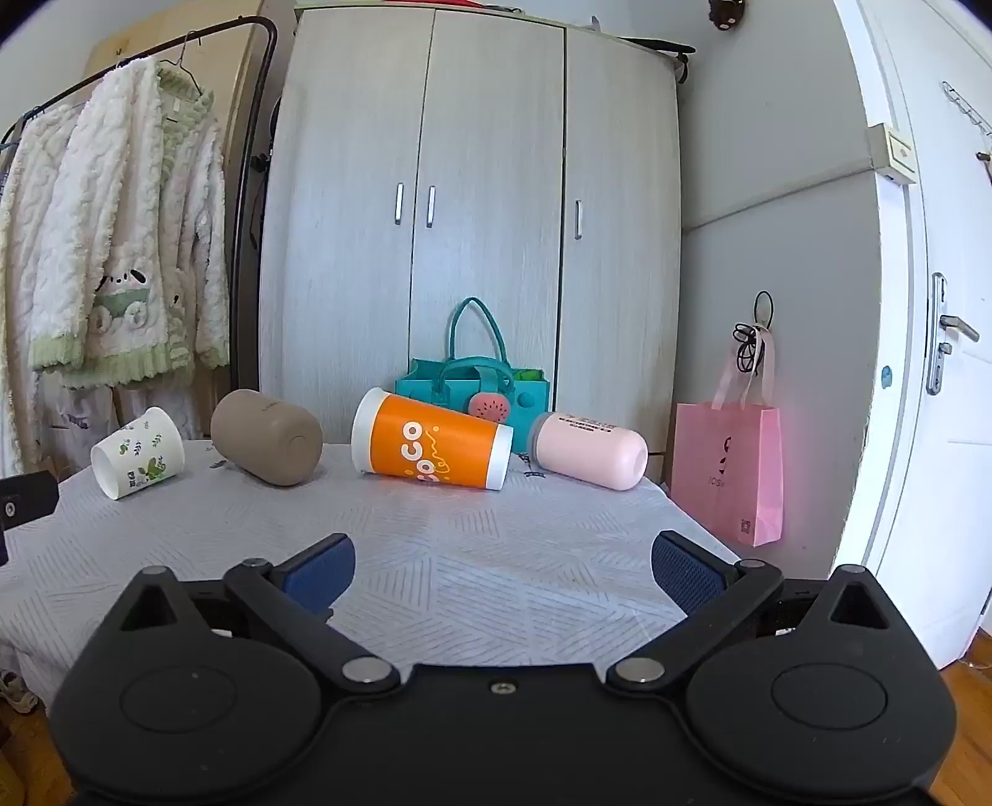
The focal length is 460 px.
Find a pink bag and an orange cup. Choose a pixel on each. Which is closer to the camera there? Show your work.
Pink bag: pixel (728, 449), depth ≈ 85.5 cm
Orange cup: pixel (404, 438), depth ≈ 39.0 cm
Depths: 39.0 < 85.5
Answer: orange cup
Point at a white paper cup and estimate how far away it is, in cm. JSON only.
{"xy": [142, 454], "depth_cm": 31.3}
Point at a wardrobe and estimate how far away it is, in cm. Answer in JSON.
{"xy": [452, 155], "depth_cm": 92.7}
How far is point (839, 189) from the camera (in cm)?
56.2
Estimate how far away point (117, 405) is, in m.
0.960
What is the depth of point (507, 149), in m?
0.950
